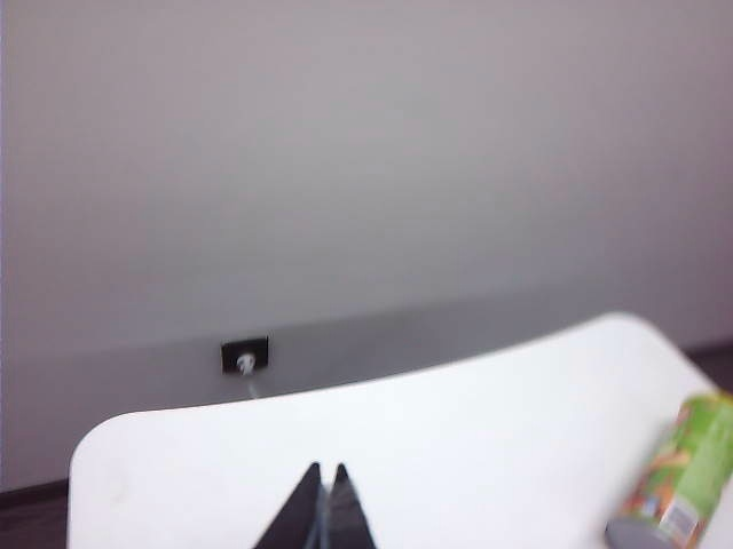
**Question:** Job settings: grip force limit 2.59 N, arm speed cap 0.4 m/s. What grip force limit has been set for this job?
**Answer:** The grip force limit is 2.59 N.

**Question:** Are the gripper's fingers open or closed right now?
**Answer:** Closed or almost closed

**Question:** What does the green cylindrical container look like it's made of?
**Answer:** Probably metal or cardboard

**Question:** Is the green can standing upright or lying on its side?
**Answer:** The green can is lying on its side.

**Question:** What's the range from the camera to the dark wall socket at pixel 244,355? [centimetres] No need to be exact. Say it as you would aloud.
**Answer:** ninety-eight centimetres

